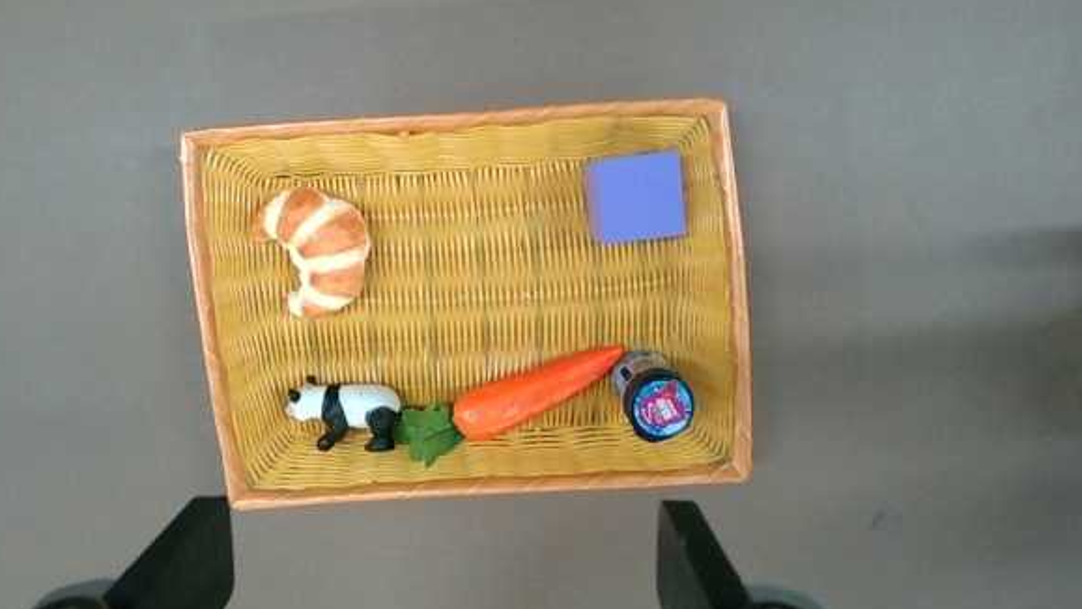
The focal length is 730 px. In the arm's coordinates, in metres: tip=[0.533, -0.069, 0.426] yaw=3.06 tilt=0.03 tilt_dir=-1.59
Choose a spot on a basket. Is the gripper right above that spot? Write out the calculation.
Basket: pixel (490, 281)
Spot straight below the gripper: (479, 314)
Error right in the picture ≈ 0.009 m
Error up in the picture ≈ 0.027 m
Picture right, in the arm's axes = (cos(yaw), sin(yaw)) = (cos(3.06), sin(3.06)) = (-0.997, 0.082)
Picture up, in the arm's axes = (-sin(yaw), cos(yaw)) = (-0.082, -0.997)
Move = error right · picture right + error up · picture up = 0.009 · (-0.997, 0.082) + 0.027 · (-0.082, -0.997) = (-0.011, -0.026) m
Target = tip + move = (0.533, -0.069) + (-0.011, -0.026) = (0.522, -0.095) m
Distance to move = √((-0.011)² + (-0.026)²) = 0.028 m
Lined up (within 0.02 m)? 0.028 ≥ 0.02, so no
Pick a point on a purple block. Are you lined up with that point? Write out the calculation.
Purple block: pixel (636, 191)
Spot straight below the gripper: (479, 314)
Error right in the picture ≈ 0.115 m
Error up in the picture ≈ 0.094 m
Picture right, in the arm's axes = (cos(yaw), sin(yaw)) = (cos(3.06), sin(3.06)) = (-0.997, 0.082)
Picture up, in the arm's axes = (-sin(yaw), cos(yaw)) = (-0.082, -0.997)
Move = error right · picture right + error up · picture up = 0.115 · (-0.997, 0.082) + 0.094 · (-0.082, -0.997) = (-0.122, -0.084) m
Target = tip + move = (0.533, -0.069) + (-0.122, -0.084) = (0.411, -0.153) m
Distance to move = √((-0.122)² + (-0.084)²) = 0.148 m
Lined up (within 0.02 m)? 0.148 ≥ 0.02, so no
